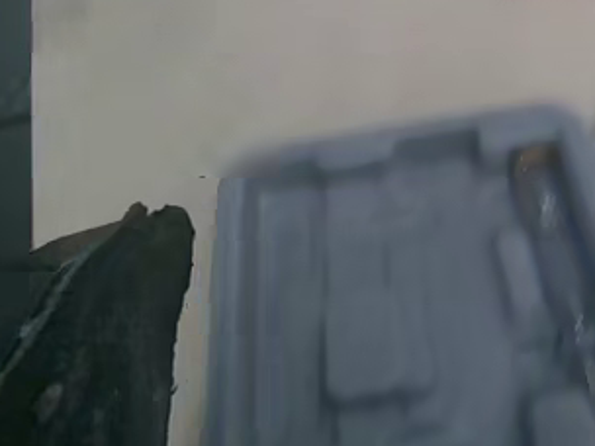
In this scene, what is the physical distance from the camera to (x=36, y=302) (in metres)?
0.07

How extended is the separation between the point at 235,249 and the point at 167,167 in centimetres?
5.8

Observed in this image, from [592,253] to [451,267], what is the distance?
4.1 centimetres

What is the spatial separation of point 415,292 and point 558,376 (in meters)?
0.05

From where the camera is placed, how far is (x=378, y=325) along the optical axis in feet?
0.72

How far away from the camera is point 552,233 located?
22.3cm

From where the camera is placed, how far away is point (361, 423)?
0.21 m

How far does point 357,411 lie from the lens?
0.21 metres

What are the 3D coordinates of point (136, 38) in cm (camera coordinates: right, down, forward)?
(-6.9, -8.0, 33.8)

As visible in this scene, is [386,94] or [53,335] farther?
[386,94]

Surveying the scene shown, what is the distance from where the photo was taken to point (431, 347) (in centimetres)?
21.3

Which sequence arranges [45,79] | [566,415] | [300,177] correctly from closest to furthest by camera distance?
[566,415] < [300,177] < [45,79]

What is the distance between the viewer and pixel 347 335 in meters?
0.22

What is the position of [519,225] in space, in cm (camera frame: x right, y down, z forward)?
(6.8, 0.1, 22.9)

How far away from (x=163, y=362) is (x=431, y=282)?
14.3 cm

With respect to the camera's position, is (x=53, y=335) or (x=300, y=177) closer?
(x=53, y=335)

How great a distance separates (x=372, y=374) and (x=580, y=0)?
177 millimetres

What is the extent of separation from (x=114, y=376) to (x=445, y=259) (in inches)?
6.37

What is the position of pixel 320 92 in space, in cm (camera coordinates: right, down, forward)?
(0.9, -4.9, 28.9)

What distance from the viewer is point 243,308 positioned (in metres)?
0.23

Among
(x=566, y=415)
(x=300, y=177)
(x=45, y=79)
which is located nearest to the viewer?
(x=566, y=415)

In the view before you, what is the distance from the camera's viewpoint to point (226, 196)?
25.7cm

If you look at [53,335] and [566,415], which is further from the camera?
[566,415]
